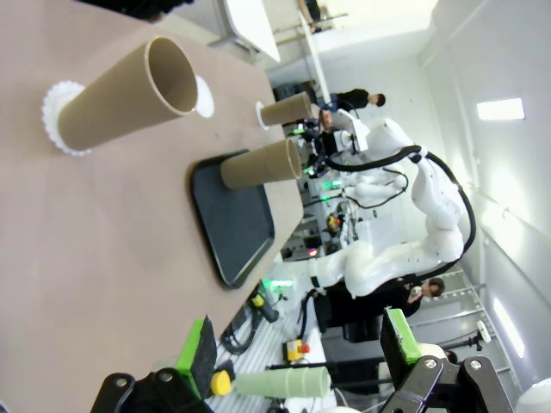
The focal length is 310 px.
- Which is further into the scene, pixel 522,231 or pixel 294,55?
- Pixel 294,55.
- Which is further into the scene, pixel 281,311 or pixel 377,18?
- Pixel 377,18.
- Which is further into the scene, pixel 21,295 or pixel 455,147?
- Pixel 455,147.
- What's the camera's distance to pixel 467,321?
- About 3.93 m.
